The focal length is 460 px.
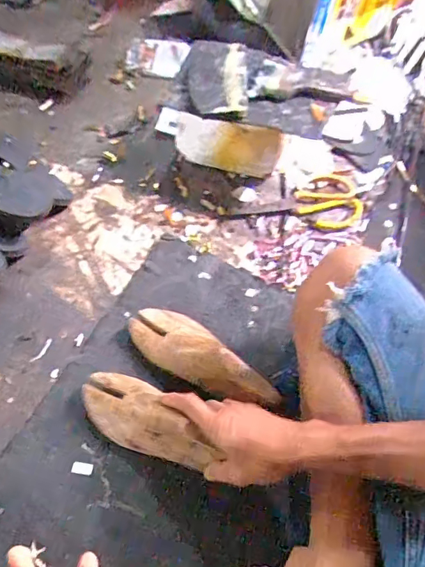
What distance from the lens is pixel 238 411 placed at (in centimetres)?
48.8

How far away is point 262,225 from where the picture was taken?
0.790 meters

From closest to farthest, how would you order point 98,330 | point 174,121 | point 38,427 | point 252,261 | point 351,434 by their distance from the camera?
1. point 351,434
2. point 38,427
3. point 98,330
4. point 252,261
5. point 174,121

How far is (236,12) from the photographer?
1.209 m

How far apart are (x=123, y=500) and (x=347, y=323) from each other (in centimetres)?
34.2

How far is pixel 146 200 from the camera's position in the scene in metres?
0.813

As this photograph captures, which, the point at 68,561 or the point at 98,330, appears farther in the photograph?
the point at 98,330

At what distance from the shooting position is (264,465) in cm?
44.5

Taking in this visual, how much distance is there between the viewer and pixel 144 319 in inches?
25.39

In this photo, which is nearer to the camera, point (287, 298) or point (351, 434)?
point (351, 434)

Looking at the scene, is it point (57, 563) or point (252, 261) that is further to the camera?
point (252, 261)

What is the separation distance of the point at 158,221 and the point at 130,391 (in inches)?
12.50

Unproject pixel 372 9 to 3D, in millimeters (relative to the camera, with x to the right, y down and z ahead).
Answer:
(339, -571, 1099)

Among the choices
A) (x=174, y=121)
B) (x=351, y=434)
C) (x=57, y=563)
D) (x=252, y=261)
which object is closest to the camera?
(x=351, y=434)

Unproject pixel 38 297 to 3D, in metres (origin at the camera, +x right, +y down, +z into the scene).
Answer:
(-0.266, 0.025, 0.696)

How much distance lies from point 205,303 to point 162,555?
1.151 feet

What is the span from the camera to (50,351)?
0.650 metres

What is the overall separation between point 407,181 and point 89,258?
1.890 ft

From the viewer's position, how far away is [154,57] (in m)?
1.031

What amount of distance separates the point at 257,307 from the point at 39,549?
43.5 centimetres

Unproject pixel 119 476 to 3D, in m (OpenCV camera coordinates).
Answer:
(-0.119, 0.246, 0.548)

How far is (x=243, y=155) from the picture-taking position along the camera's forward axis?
82.3cm

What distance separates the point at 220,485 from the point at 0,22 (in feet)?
4.281
